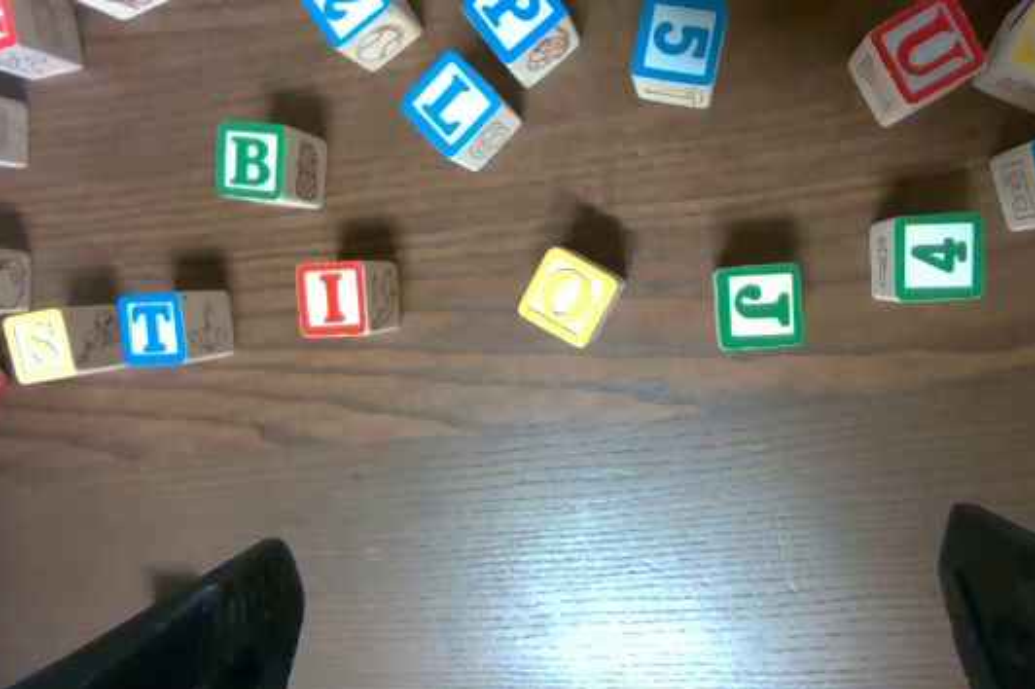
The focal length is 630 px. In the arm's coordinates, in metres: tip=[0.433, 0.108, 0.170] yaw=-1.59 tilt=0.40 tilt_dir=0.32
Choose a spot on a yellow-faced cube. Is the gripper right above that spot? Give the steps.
Yellow-faced cube: at (574, 289)
Spot straight below the gripper: (659, 407)
Offset right in the picture ~ -0.031 m
Offset up in the picture ~ 0.049 m
Picture right, in the arm's axes = (cos(yaw), sin(yaw)) = (cos(-1.59), sin(-1.59)) = (-0.019, -1.000)
Picture up, in the arm's axes = (-sin(yaw), cos(yaw)) = (1.000, -0.019)
Move = offset right * picture right + offset up * picture up = -0.031 * (-0.019, -1.000) + 0.049 * (1.000, -0.019) = (0.050, 0.030) m
New position = tip + move = (0.433, 0.108) + (0.050, 0.030) = (0.483, 0.138) m
Length of the move = sqrt(0.050**2 + 0.030**2) = 0.058 m
Lined up (within 0.02 m)? 0.058 >= 0.02, so no
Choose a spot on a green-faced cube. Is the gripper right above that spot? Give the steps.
Green-faced cube: at (928, 252)
Spot straight below the gripper: (659, 407)
Offset right in the picture ~ 0.096 m
Offset up in the picture ~ 0.063 m
Picture right, in the arm's axes = (cos(yaw), sin(yaw)) = (cos(-1.59), sin(-1.59)) = (-0.019, -1.000)
Picture up, in the arm's axes = (-sin(yaw), cos(yaw)) = (1.000, -0.019)
Move = offset right * picture right + offset up * picture up = 0.096 * (-0.019, -1.000) + 0.063 * (1.000, -0.019) = (0.061, -0.097) m
New position = tip + move = (0.433, 0.108) + (0.061, -0.097) = (0.494, 0.011) m
Length of the move = sqrt(0.061**2 + (-0.097)**2) = 0.115 m
Lined up (within 0.02 m)? 0.115 >= 0.02, so no
